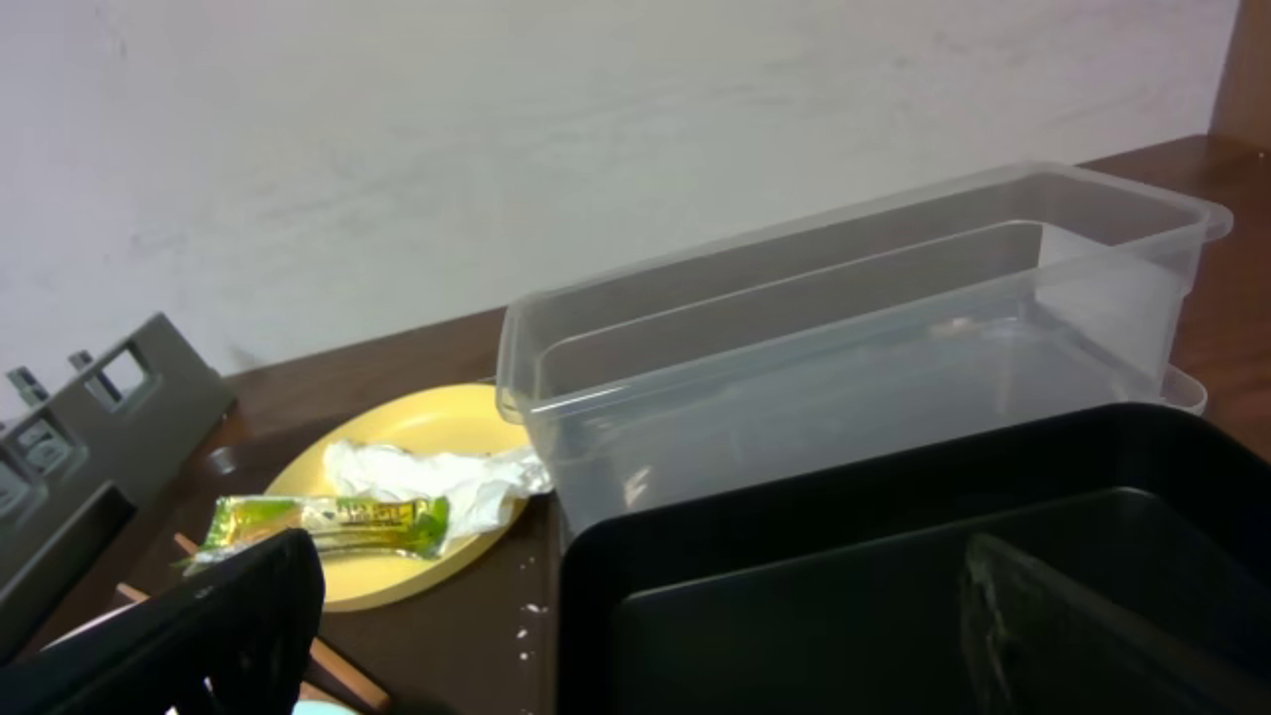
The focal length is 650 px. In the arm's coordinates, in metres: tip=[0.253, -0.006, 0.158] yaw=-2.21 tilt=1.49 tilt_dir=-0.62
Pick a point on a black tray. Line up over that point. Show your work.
Black tray: pixel (874, 598)
Spot straight below the gripper: below the picture
Error right in the picture ≈ 0.060 m
Error up in the picture ≈ 0.119 m
Picture right, in the arm's axes = (cos(yaw), sin(yaw)) = (cos(-2.21), sin(-2.21)) = (-0.597, -0.803)
Picture up, in the arm's axes = (-sin(yaw), cos(yaw)) = (0.803, -0.597)
Move = error right * picture right + error up * picture up = 0.060 * (-0.597, -0.803) + 0.119 * (0.803, -0.597) = (0.060, -0.119) m
Target = tip + move = (0.253, -0.006) + (0.060, -0.119) = (0.313, -0.125) m
Length of the move = sqrt(0.060^2 + (-0.119)^2) = 0.133 m
Already lined up (within 0.02 m)? 0.133 >= 0.02, so no
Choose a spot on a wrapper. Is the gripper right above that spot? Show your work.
Wrapper: pixel (328, 521)
Spot straight below the gripper: below the picture
Error right in the picture ≈ -0.205 m
Error up in the picture ≈ 0.194 m
Picture right, in the arm's axes = (cos(yaw), sin(yaw)) = (cos(-2.21), sin(-2.21)) = (-0.597, -0.803)
Picture up, in the arm's axes = (-sin(yaw), cos(yaw)) = (0.803, -0.597)
Move = error right * picture right + error up * picture up = -0.205 * (-0.597, -0.803) + 0.194 * (0.803, -0.597) = (0.278, 0.049) m
Target = tip + move = (0.253, -0.006) + (0.278, 0.049) = (0.531, 0.043) m
Length of the move = sqrt(0.278^2 + 0.049^2) = 0.282 m
Lined up (within 0.02 m)? 0.282 >= 0.02, so no
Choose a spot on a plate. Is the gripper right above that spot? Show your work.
Plate: pixel (382, 576)
Spot straight below the gripper: below the picture
Error right in the picture ≈ -0.182 m
Error up in the picture ≈ 0.176 m
Picture right, in the arm's axes = (cos(yaw), sin(yaw)) = (cos(-2.21), sin(-2.21)) = (-0.597, -0.803)
Picture up, in the arm's axes = (-sin(yaw), cos(yaw)) = (0.803, -0.597)
Move = error right * picture right + error up * picture up = -0.182 * (-0.597, -0.803) + 0.176 * (0.803, -0.597) = (0.250, 0.041) m
Target = tip + move = (0.253, -0.006) + (0.250, 0.041) = (0.503, 0.035) m
Length of the move = sqrt(0.250^2 + 0.041^2) = 0.253 m
Lined up (within 0.02 m)? 0.253 >= 0.02, so no
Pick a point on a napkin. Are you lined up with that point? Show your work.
Napkin: pixel (427, 473)
Spot straight below the gripper: below the picture
Error right in the picture ≈ -0.165 m
Error up in the picture ≈ 0.237 m
Picture right, in the arm's axes = (cos(yaw), sin(yaw)) = (cos(-2.21), sin(-2.21)) = (-0.597, -0.803)
Picture up, in the arm's axes = (-sin(yaw), cos(yaw)) = (0.803, -0.597)
Move = error right * picture right + error up * picture up = -0.165 * (-0.597, -0.803) + 0.237 * (0.803, -0.597) = (0.289, -0.009) m
Target = tip + move = (0.253, -0.006) + (0.289, -0.009) = (0.542, -0.015) m
Length of the move = sqrt(0.289^2 + (-0.009)^2) = 0.289 m
Lined up (within 0.02 m)? 0.289 >= 0.02, so no
